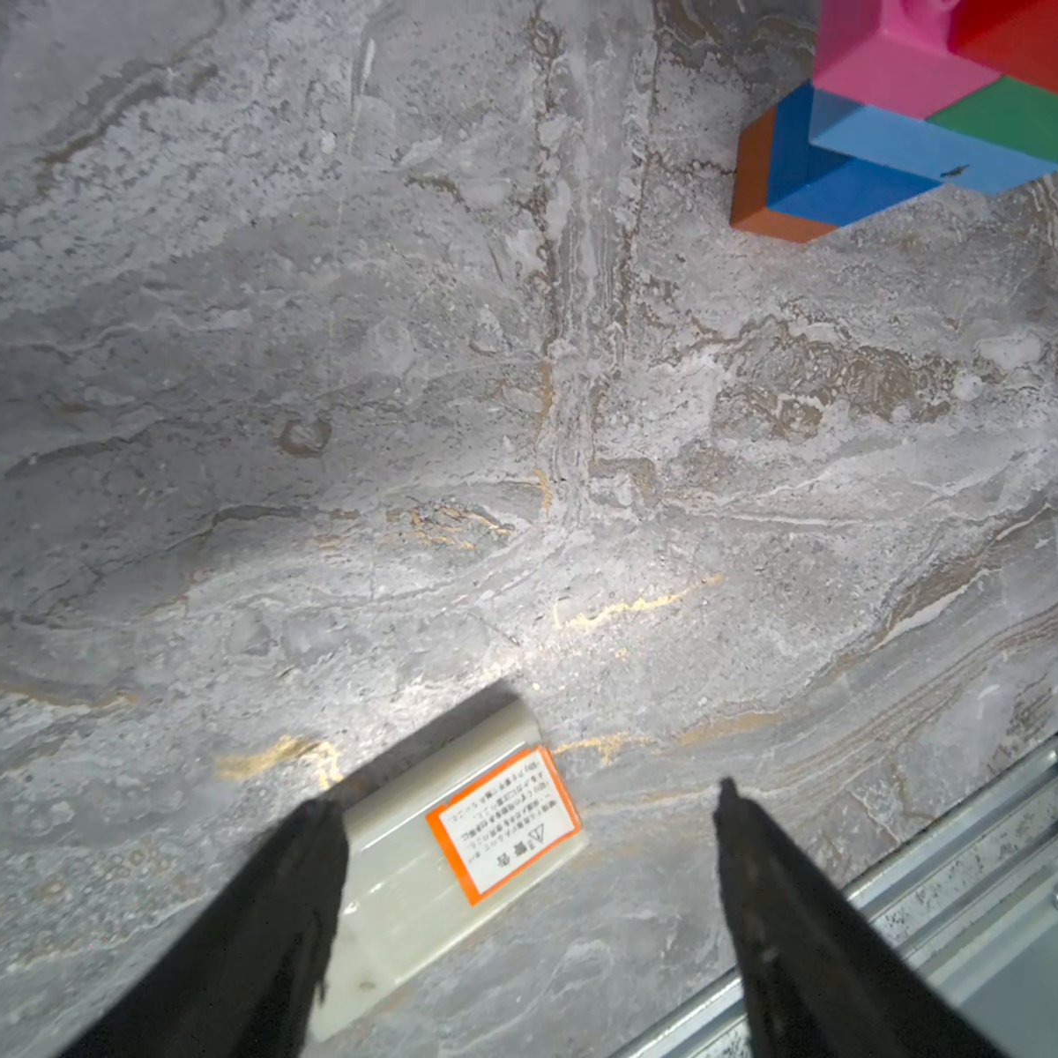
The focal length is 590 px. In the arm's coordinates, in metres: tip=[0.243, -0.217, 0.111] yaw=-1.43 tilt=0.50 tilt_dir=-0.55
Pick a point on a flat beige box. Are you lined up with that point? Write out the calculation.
Flat beige box: at (406, 878)
Where the gripper would land: (430, 641)
Error right in the picture ≈ -0.012 m
Error up in the picture ≈ -0.062 m
Picture right, in the arm's axes = (cos(yaw), sin(yaw)) = (cos(-1.43), sin(-1.43)) = (0.140, -0.990)
Picture up, in the arm's axes = (-sin(yaw), cos(yaw)) = (0.990, 0.140)
Move = error right · picture right + error up · picture up = -0.012 · (0.140, -0.990) + (-0.062) · (0.990, 0.140) = (-0.063, 0.003) m
Target = tip + move = (0.243, -0.217) + (-0.063, 0.003) = (0.180, -0.214) m
Length of the move = √((-0.063)² + 0.003²) = 0.063 m
Lined up (within 0.02 m)? 0.063 ≥ 0.02, so no
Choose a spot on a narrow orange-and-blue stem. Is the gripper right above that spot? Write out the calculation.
Narrow orange-and-blue stem: at (824, 172)
Where the gripper would land: (430, 641)
Error right in the picture ≈ 0.106 m
Error up in the picture ≈ 0.130 m
Picture right, in the arm's axes = (cos(yaw), sin(yaw)) = (cos(-1.43), sin(-1.43)) = (0.140, -0.990)
Picture up, in the arm's axes = (-sin(yaw), cos(yaw)) = (0.990, 0.140)
Move = error right · picture right + error up · picture up = 0.106 · (0.140, -0.990) + 0.130 · (0.990, 0.140) = (0.144, -0.087) m
Target = tip + move = (0.243, -0.217) + (0.144, -0.087) = (0.387, -0.304) m
Length of the move = √(0.144² + (-0.087)²) = 0.168 m
Lined up (within 0.02 m)? 0.168 ≥ 0.02, so no
